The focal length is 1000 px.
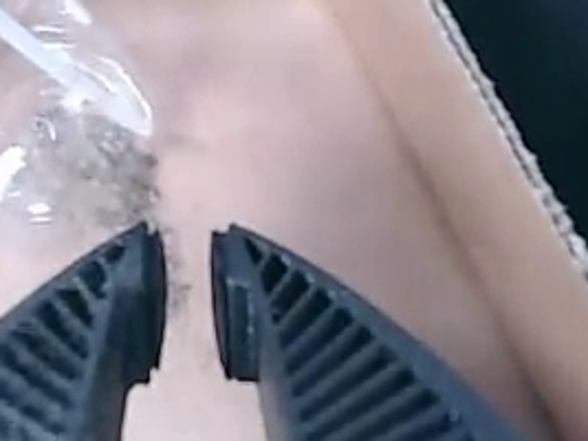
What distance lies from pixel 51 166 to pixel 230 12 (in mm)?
41

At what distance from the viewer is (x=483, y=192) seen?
13.3 cm

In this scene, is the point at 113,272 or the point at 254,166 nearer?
the point at 113,272

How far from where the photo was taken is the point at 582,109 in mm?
165

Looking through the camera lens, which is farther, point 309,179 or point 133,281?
point 309,179

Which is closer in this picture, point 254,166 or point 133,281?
point 133,281

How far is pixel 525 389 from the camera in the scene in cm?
15.2

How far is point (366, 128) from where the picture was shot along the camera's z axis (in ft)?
0.545

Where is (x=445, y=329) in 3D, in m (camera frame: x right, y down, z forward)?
(0.023, 0.017, 0.156)

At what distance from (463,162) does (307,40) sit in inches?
1.86

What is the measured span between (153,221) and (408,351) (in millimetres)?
72

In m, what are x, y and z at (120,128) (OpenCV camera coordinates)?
(-0.030, -0.016, 0.171)

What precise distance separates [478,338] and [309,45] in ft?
0.187

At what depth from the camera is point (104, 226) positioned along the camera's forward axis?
0.167 m

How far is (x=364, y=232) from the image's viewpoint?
0.162 meters

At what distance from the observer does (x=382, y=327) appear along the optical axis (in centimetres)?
10.9

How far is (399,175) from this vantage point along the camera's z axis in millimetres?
163

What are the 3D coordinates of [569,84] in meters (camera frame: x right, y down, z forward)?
(0.046, -0.023, 0.166)

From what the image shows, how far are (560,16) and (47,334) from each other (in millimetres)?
106

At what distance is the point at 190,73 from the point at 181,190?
0.84 inches

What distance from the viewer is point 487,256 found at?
0.145 metres
